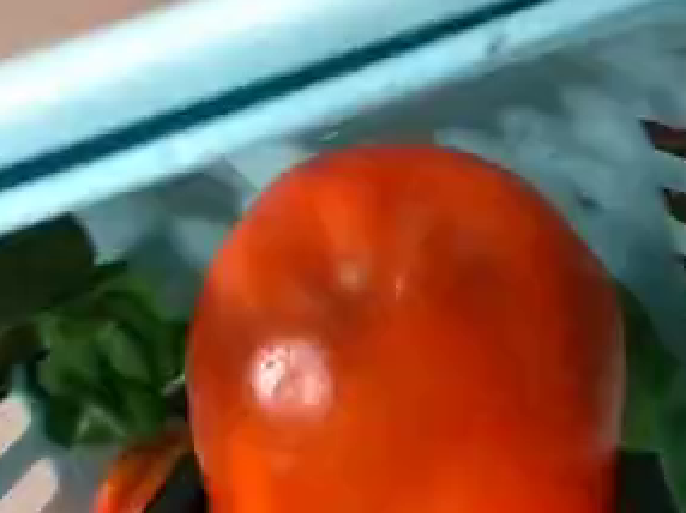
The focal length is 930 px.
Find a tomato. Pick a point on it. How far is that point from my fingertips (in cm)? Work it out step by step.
Where the fingertips would meet: at (424, 482), depth ≈ 15.6 cm
Tomato: at (406, 363), depth ≈ 12.8 cm
Ahead = object depth − fingertip depth = 12.8 − 15.6 = -2.8 cm
Right of the fingertips ≈ -0.1 cm
Down from the fingertips ≈ -2.6 cm
Total distance = √(ahead² + right² + down²) = √((-2.8)² + (-0.1)² + (-2.6)²) = 3.8 cm
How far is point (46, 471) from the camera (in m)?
0.213
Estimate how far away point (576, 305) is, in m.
0.139
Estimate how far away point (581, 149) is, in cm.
22.9
